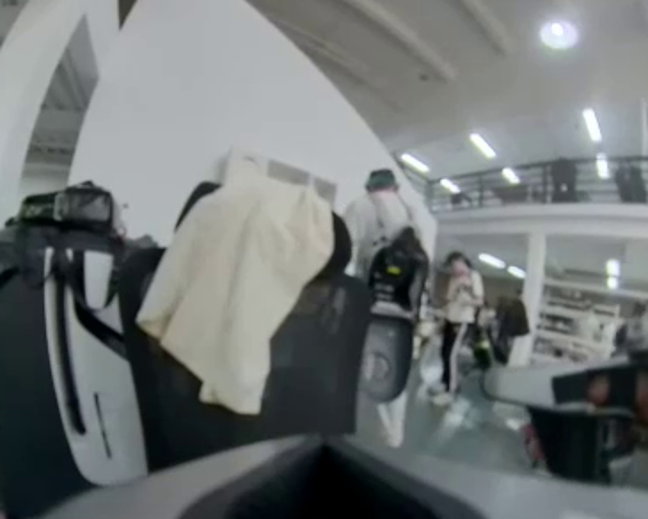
What distance separates pixel x=489, y=425 from the camera?
5.7 ft
What distance separates pixel x=304, y=169 from the camera?
7.3 ft
What distance separates pixel x=304, y=223 from the camera?
1.7 ft
